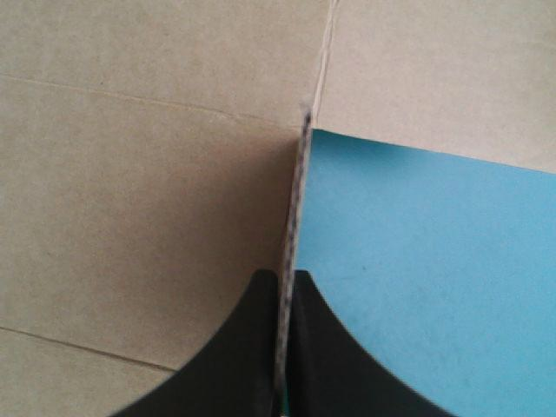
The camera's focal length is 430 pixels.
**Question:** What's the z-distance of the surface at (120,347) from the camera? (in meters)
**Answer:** The surface at (120,347) sits about 0.216 meters away.

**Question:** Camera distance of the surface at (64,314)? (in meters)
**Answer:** 0.211 meters from the camera.

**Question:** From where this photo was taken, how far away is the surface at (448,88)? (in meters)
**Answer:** About 0.229 meters from the camera.

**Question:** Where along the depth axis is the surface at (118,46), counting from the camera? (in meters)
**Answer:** Estimated at 0.207 meters.

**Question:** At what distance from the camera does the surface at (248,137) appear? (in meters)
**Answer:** The camera is 0.217 meters from the surface at (248,137).

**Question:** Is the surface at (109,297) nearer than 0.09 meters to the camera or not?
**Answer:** no

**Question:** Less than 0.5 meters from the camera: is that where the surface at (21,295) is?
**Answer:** yes

